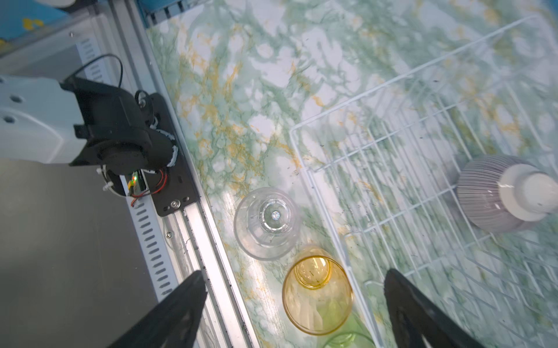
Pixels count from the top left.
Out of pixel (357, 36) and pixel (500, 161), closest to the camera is pixel (500, 161).
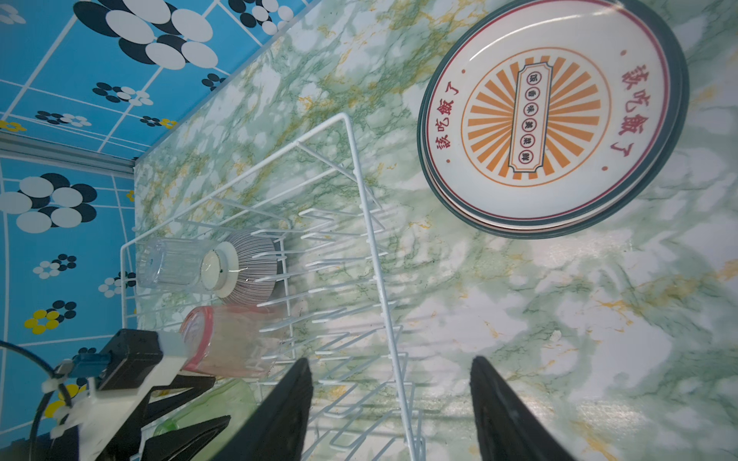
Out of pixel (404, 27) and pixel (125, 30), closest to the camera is pixel (404, 27).
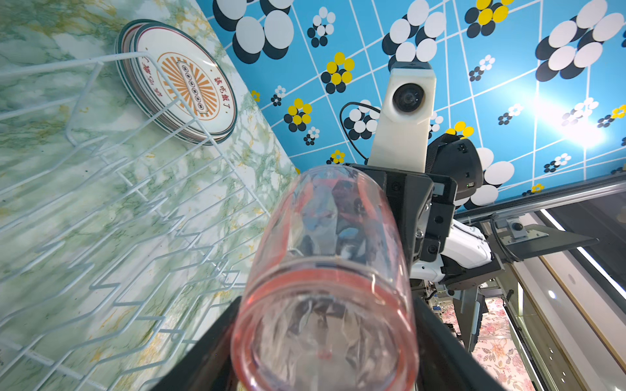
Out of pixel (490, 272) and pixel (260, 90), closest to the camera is pixel (490, 272).
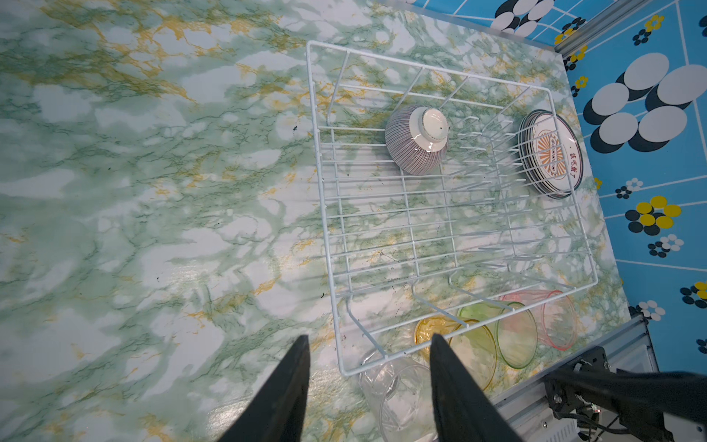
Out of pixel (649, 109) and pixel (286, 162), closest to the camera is pixel (286, 162).
